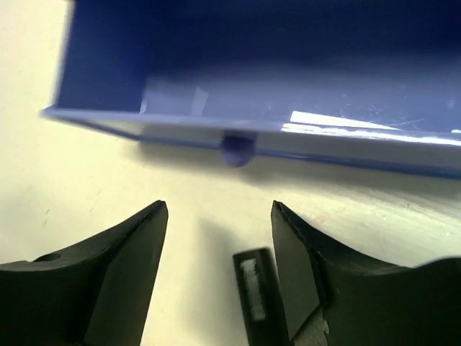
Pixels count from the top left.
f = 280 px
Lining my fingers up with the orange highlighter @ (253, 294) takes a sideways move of 2.0 cm to the right.
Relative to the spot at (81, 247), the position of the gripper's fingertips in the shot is higher.
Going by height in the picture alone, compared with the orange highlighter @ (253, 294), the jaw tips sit higher.
